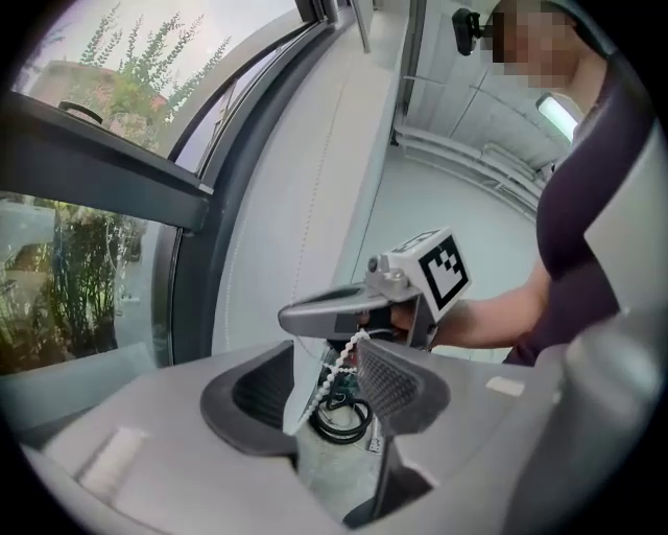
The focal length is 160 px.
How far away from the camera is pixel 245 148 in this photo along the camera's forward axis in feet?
0.831

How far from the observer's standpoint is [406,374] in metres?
0.062

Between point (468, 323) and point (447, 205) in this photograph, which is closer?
point (468, 323)

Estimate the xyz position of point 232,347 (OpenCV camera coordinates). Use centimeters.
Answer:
(-21.4, 18.4, 29.2)

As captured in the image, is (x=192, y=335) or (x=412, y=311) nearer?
(x=412, y=311)

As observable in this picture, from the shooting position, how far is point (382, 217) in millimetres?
1747

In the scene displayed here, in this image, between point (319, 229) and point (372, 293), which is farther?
point (319, 229)

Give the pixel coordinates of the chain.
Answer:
(337, 369)

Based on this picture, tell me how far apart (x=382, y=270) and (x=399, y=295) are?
2.04 inches

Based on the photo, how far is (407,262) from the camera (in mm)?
124

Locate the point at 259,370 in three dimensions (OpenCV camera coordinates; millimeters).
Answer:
(-38, 57, 71)

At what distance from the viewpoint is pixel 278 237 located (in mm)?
272

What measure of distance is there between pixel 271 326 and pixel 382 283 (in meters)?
0.222

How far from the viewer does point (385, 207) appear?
1.746m

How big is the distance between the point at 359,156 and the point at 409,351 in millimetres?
287

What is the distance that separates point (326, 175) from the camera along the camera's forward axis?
25.3 centimetres

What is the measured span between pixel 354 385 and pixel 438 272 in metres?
1.383

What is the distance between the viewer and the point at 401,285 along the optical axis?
12.9cm
